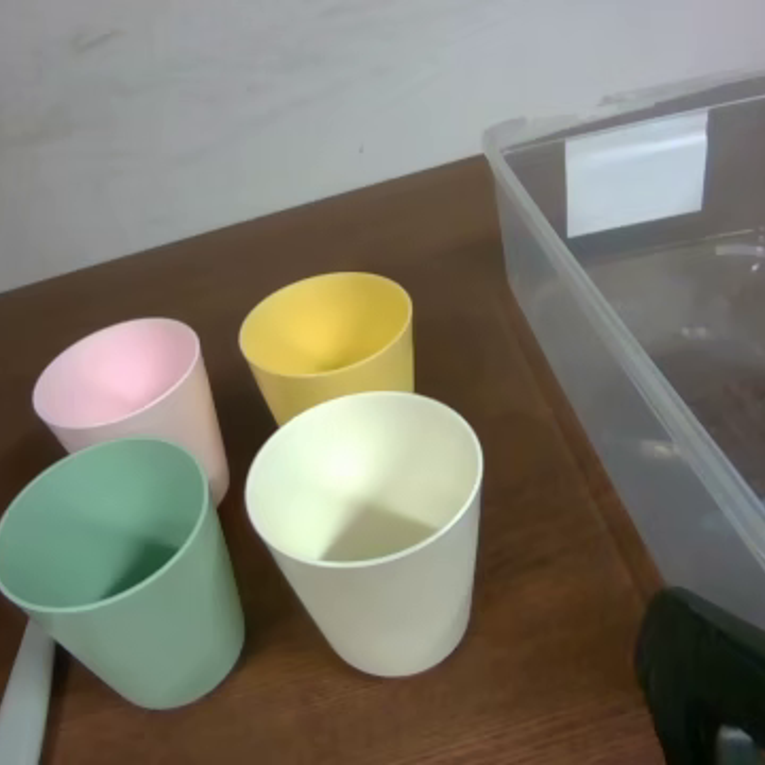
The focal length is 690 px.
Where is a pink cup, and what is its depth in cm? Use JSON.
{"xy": [124, 385], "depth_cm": 34.0}
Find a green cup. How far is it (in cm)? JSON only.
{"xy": [113, 572], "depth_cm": 29.1}
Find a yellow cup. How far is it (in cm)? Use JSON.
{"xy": [326, 336], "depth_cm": 33.7}
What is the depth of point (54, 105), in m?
0.528
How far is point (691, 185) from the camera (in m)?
0.405
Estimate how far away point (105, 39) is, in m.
0.508
